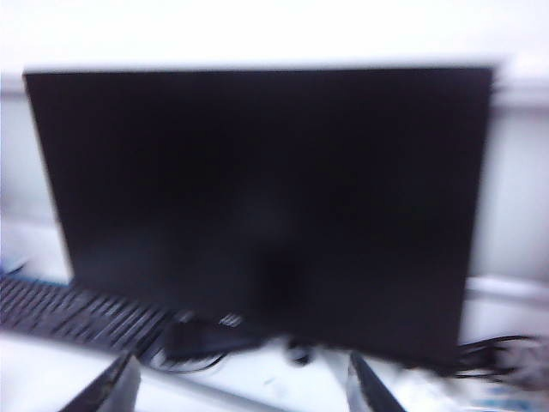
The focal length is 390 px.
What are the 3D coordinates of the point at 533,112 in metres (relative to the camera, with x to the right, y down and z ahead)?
(0.317, -0.114, 0.488)

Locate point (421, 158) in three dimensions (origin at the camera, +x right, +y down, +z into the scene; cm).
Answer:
(12.6, -4.1, 34.7)

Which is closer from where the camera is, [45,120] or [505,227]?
[45,120]

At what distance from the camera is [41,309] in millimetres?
640

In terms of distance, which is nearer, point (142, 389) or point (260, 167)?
point (260, 167)

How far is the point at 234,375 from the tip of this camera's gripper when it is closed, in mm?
481

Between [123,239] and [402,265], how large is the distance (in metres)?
0.355

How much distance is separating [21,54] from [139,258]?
0.476 m

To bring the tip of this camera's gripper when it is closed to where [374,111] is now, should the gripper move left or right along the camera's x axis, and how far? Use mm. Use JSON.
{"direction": "right", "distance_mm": 93}

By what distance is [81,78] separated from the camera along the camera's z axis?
448 millimetres

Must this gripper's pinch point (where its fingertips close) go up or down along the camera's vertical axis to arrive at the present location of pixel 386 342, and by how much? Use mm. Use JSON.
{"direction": "down", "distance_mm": 115}

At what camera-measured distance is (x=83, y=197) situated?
519 millimetres

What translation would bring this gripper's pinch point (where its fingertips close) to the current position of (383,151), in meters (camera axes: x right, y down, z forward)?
(0.103, -0.086, 0.260)

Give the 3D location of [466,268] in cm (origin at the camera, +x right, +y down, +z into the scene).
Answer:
(17.6, 6.0, 36.9)

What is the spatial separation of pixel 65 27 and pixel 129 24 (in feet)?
0.427

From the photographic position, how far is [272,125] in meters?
0.385

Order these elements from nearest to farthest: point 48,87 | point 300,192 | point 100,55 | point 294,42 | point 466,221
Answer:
point 466,221, point 300,192, point 48,87, point 294,42, point 100,55

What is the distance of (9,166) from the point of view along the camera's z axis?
0.833 metres

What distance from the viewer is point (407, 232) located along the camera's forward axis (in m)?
0.375

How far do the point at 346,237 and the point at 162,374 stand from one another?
0.328 m

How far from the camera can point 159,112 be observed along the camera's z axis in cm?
42.6

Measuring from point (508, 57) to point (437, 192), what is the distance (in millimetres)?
229

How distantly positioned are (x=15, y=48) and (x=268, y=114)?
0.598 m

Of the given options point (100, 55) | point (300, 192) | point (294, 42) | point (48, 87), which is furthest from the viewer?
point (100, 55)

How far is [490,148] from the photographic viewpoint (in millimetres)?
328

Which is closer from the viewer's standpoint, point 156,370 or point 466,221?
point 466,221

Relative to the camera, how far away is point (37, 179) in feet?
2.689
